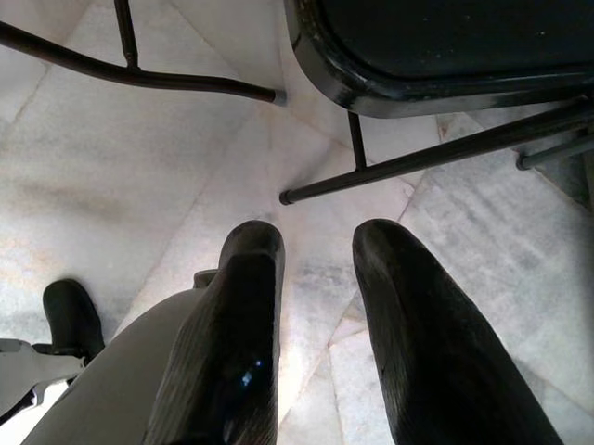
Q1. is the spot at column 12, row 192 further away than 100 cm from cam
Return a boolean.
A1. false

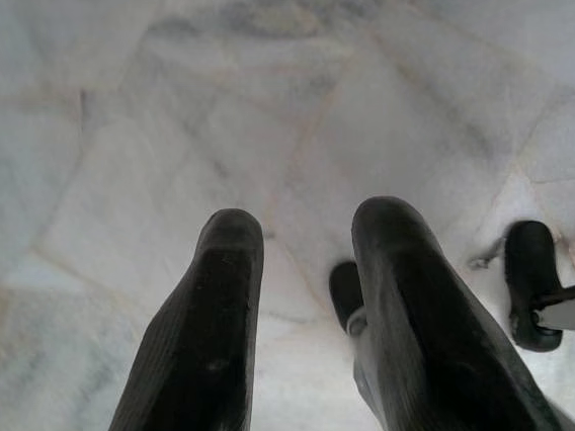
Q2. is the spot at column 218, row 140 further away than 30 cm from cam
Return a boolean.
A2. true

